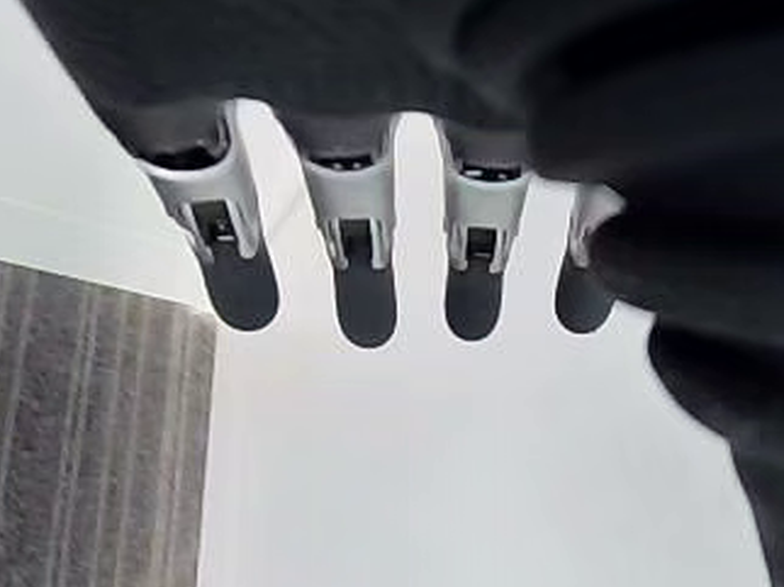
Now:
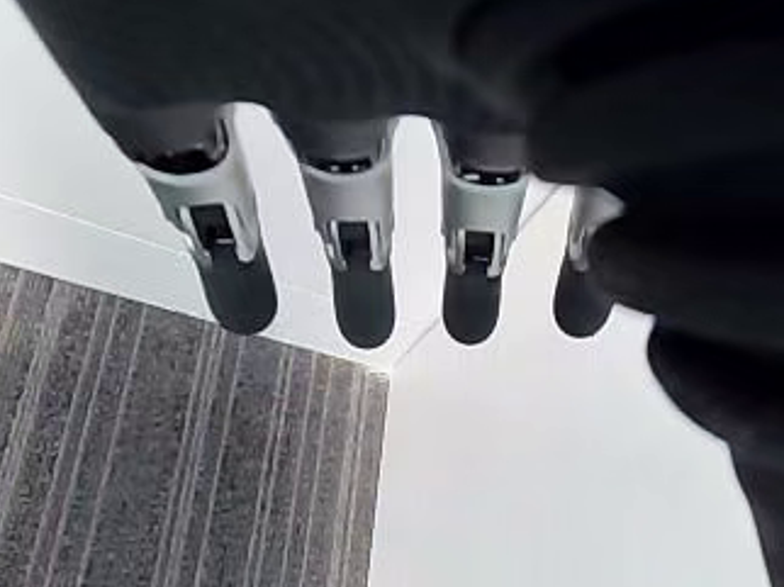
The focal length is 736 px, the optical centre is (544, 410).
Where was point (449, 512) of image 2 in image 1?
[273, 469]
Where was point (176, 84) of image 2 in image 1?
on the gripper
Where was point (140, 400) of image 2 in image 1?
out of view
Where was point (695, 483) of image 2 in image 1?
[481, 444]
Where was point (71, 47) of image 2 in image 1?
on the gripper
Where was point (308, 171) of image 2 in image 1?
on the gripper
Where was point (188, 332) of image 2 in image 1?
out of view
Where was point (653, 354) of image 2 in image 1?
on the gripper
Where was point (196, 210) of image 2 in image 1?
on the gripper
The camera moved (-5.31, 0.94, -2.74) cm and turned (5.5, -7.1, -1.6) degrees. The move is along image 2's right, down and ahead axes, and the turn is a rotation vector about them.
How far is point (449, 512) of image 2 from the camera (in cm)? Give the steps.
Match in image 1: (273, 469)
Lens distortion: small
With the camera's turn undone = (273, 469) rotated by (-5.5, 7.1, 1.6) degrees = (368, 531)
Disparity in x = 368 - 449 = -81 px
Pixels from centre = 368 - 544 = -176 px
Depth = (focal length × move right - pixels from centre × move ahead) / disparity = (736 × (-5.31) - (-176) × (-2.74)) / (-81) = (-3908.16 - 482.24) / (-81) = -4390.4 / (-81) = 54.2 cm
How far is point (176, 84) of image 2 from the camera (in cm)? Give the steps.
Match in image 1: it moves with the camera, so can't triangulate
Estimated depth ≈ 8.2 cm
